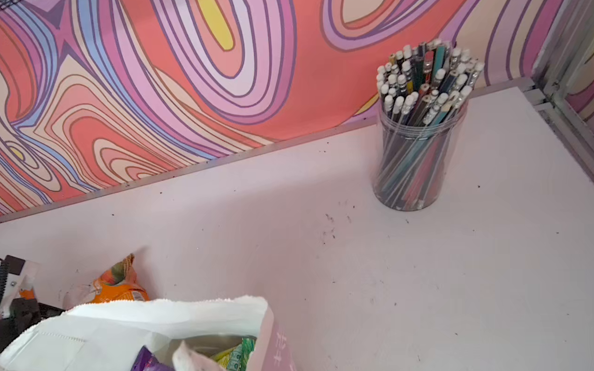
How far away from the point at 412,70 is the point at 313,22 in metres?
0.19

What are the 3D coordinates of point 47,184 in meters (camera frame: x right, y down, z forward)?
(-0.563, -0.007, 0.609)

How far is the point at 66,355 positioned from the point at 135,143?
0.45 m

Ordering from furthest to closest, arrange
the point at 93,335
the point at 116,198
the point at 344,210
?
1. the point at 116,198
2. the point at 344,210
3. the point at 93,335

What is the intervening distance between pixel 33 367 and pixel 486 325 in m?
0.45

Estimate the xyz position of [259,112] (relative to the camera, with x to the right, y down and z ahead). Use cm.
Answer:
(-7.3, -12.2, 57.5)

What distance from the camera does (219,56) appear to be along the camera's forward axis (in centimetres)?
49.3

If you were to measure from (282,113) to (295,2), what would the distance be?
0.17 metres

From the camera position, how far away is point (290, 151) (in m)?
0.59

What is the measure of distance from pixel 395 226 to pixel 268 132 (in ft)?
0.90

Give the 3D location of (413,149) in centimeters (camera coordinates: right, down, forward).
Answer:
(12.4, -3.5, 40.0)

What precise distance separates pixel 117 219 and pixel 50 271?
0.536ft

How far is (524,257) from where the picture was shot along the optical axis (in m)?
0.43

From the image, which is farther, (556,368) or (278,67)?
(278,67)

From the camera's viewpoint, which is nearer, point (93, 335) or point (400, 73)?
point (93, 335)

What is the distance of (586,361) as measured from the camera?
0.36 metres

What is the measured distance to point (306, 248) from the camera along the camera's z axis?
47.0 cm

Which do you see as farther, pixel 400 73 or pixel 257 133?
pixel 257 133

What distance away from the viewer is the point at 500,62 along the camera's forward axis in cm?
58.7

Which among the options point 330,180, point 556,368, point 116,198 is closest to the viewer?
point 556,368

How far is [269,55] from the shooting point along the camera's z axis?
507mm

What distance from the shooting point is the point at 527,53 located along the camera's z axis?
1.916ft

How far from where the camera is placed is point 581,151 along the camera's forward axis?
0.52 m
